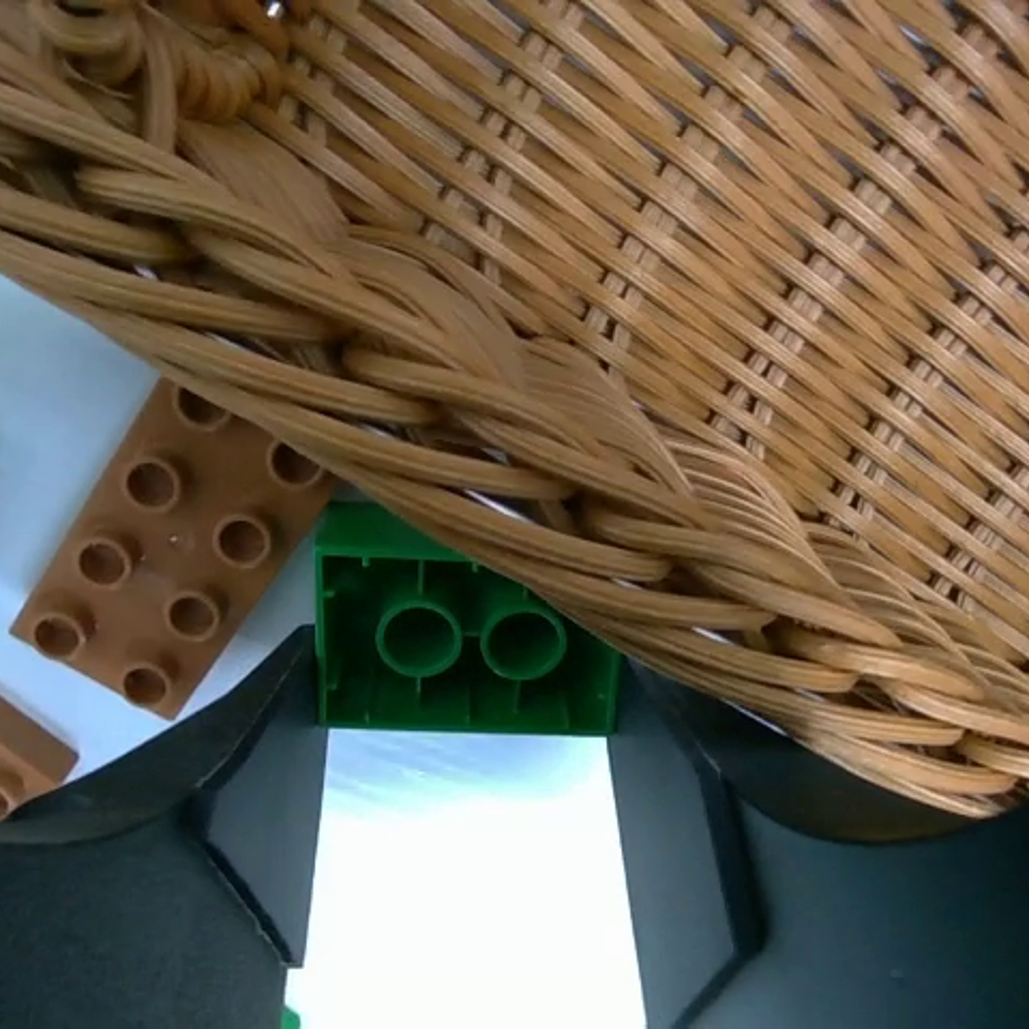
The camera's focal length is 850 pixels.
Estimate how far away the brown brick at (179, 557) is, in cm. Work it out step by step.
Real span ≈ 3.1 cm
Edge pixels: (86, 502), (255, 602)
Apparent span = √((255 - 86)² + (602 - 502)²) = 196 px
Depth = focal length × real span / apparent span = 850 × 3.1 / 196 = 13.4 cm
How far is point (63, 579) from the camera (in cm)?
13.8
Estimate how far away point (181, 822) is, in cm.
7.0
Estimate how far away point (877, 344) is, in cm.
13.3
